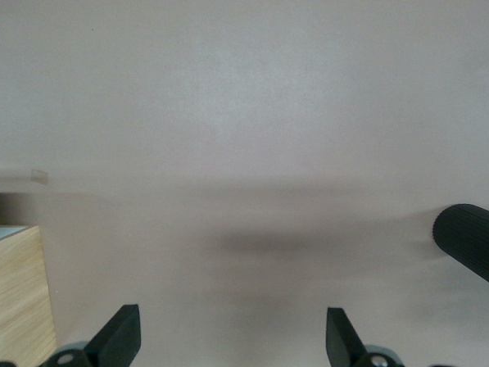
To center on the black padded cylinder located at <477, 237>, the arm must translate right.
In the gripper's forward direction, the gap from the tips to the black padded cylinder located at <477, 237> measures 0.278 m.
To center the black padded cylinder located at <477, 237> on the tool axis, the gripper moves 0.328 m to the right and 0.029 m down.
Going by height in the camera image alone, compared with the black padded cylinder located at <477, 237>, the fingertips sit lower.
